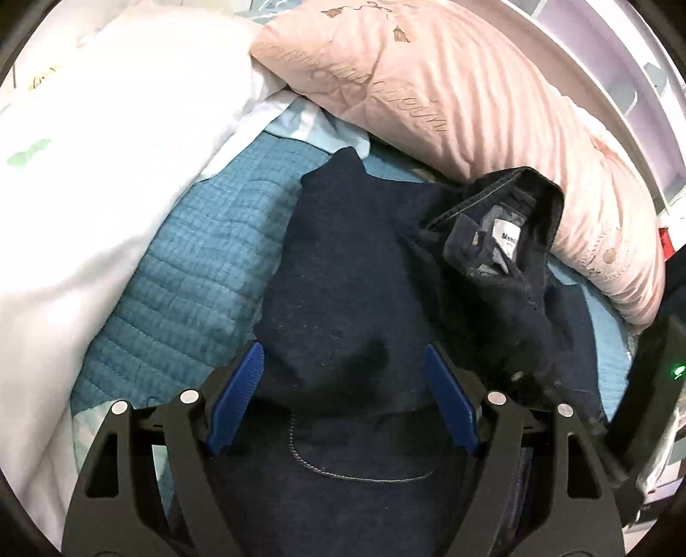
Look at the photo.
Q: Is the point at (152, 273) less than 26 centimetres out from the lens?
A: Yes
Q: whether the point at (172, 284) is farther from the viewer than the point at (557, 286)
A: No
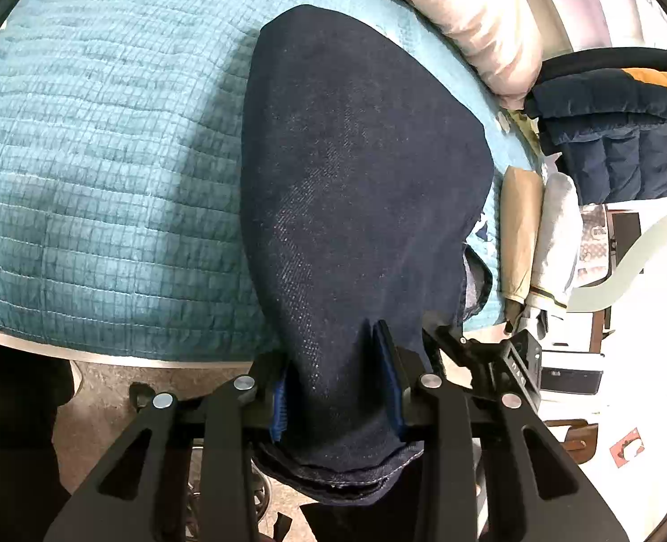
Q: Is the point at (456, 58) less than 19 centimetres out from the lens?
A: No
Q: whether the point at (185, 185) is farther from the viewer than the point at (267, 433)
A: Yes
